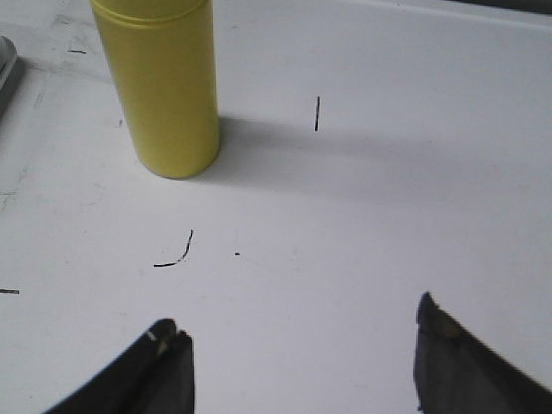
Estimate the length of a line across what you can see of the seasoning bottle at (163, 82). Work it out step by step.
Actual span ≈ 5.8 cm
Edges: (117, 85), (215, 79)
Span in pixels = √((215 - 117)² + (85 - 79)²) = 98 px
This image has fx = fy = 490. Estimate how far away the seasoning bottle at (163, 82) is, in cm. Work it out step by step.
Depth = focal length × actual span / span in pixels = 490 × 5.8 / 98 = 29.0 cm
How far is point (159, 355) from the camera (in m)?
0.093
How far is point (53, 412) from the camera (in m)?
0.075
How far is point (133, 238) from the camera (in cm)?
34.1
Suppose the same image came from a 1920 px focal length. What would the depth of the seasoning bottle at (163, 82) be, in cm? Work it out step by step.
Depth = focal length × actual span / span in pixels = 1920 × 5.8 / 98 = 113.6 cm
